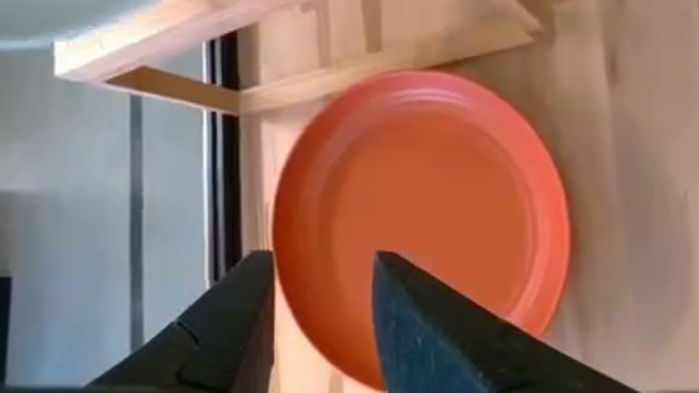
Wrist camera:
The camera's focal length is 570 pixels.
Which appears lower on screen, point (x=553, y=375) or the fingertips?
Point (x=553, y=375).
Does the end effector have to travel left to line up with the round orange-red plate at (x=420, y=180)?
No.
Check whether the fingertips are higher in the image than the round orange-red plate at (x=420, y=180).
No.
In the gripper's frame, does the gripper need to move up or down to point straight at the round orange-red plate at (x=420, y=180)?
Down.
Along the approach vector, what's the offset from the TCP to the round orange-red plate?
About 24.6 centimeters.
